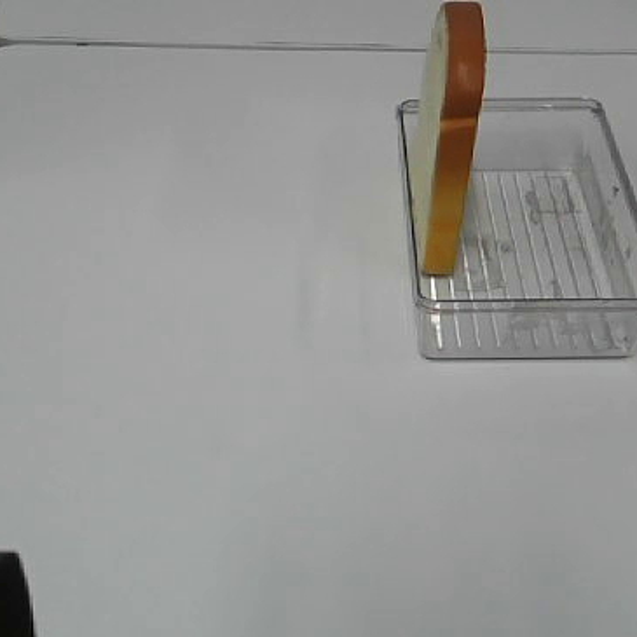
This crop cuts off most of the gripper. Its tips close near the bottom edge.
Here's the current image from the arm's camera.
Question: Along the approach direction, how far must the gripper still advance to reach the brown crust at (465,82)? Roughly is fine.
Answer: Roughly 36 centimetres ahead of the tips.

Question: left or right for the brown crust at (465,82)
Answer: Confirmed: right.

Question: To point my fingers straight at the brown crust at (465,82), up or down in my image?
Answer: Shift up.

